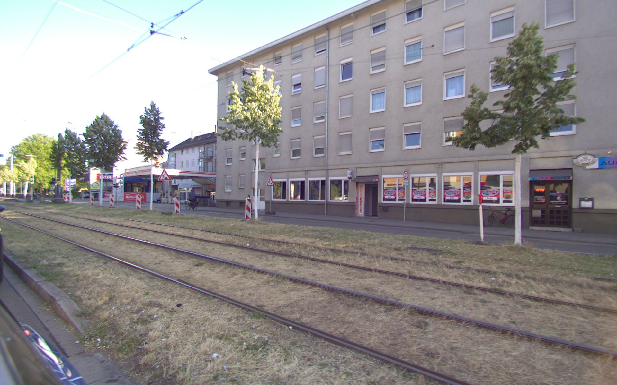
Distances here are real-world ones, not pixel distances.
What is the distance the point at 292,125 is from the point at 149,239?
64.8ft

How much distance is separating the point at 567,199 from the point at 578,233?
261 centimetres

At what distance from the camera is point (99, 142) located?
27.4m

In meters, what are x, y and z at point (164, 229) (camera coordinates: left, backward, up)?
(5.39, -12.39, -1.44)

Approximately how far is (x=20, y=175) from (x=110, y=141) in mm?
36947

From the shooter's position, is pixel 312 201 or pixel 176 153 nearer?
pixel 312 201

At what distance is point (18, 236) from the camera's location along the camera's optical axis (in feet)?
29.8

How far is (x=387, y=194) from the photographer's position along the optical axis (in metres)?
21.8

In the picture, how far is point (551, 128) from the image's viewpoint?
7.02m

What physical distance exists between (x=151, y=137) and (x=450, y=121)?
19446 millimetres

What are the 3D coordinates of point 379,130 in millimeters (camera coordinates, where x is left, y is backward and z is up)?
(-5231, -22217, 4144)

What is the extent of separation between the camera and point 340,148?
79.7 feet

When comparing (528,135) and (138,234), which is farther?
(138,234)

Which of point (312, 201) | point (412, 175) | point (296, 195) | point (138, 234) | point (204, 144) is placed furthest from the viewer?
point (204, 144)

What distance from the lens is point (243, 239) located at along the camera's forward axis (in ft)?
32.4

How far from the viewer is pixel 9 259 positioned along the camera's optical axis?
5720 millimetres

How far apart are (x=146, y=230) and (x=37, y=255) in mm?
5630

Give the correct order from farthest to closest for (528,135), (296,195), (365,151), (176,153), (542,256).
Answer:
(176,153)
(296,195)
(365,151)
(528,135)
(542,256)

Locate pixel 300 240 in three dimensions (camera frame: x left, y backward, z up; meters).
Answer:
(0.09, -9.69, -1.45)

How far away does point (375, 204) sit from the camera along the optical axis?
83.3ft

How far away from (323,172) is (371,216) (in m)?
5.31

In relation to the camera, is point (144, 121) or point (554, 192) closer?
point (554, 192)

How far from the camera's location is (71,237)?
984 centimetres
